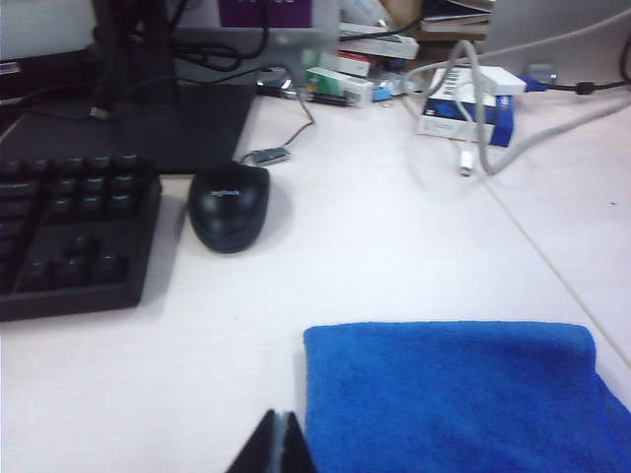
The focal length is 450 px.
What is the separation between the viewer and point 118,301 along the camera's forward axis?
27.3cm

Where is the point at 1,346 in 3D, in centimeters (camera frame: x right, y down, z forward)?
(-18.6, 6.3, 25.8)

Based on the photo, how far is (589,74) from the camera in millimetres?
648

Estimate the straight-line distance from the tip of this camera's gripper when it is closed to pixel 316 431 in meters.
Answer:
0.120

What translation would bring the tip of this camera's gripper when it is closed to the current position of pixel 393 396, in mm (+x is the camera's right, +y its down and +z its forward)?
(43, 39, 122)

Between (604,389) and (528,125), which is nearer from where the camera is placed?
(604,389)

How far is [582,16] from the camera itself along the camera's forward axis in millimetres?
597

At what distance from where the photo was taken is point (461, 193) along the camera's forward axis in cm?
40.2

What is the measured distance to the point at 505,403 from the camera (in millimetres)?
215

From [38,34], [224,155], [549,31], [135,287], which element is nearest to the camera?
[135,287]

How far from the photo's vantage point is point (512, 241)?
0.346m

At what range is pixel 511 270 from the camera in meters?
0.319

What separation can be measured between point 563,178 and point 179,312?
363 millimetres

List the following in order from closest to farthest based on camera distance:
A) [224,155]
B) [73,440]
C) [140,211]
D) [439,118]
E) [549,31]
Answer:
[73,440] → [140,211] → [224,155] → [439,118] → [549,31]

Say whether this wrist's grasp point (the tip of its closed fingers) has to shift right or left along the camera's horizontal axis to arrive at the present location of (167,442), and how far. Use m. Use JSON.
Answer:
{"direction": "left", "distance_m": 0.066}

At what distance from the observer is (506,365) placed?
22.8 cm

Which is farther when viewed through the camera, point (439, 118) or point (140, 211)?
point (439, 118)

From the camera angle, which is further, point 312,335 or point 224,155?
point 224,155

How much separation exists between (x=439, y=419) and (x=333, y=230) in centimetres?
17.7

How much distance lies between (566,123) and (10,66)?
2.084ft

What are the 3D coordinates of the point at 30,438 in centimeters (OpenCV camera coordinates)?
(-14.2, 9.7, 21.6)

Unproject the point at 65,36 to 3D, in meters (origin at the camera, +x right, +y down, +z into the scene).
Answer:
(-0.304, -0.236, 0.527)

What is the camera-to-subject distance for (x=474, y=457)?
0.636 feet

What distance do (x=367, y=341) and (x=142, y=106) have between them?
41.3 cm

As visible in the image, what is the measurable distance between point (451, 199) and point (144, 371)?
0.278m

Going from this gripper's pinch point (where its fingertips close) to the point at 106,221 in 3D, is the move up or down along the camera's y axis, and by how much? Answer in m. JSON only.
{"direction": "up", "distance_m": 0.049}

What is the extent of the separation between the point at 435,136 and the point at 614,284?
0.815ft
